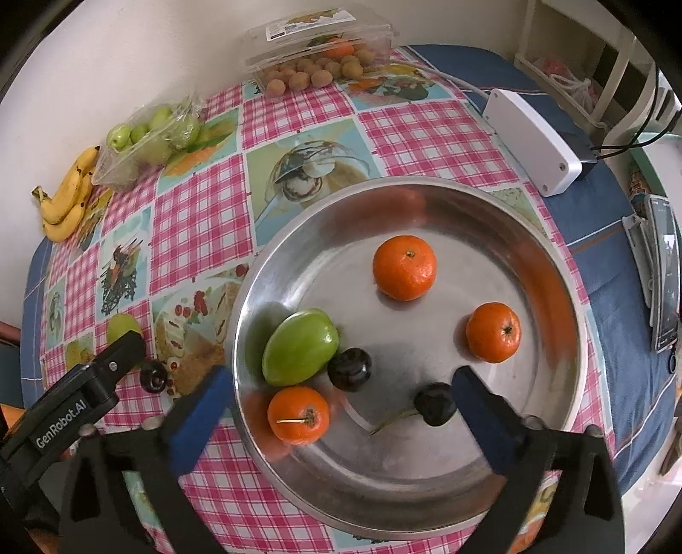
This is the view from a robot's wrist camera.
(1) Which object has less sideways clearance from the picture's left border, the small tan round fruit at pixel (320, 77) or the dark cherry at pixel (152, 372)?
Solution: the dark cherry
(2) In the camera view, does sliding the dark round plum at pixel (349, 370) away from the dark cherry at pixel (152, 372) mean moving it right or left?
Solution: right
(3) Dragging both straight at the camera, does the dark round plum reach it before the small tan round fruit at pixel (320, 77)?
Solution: yes
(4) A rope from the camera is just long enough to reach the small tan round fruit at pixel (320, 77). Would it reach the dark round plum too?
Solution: yes
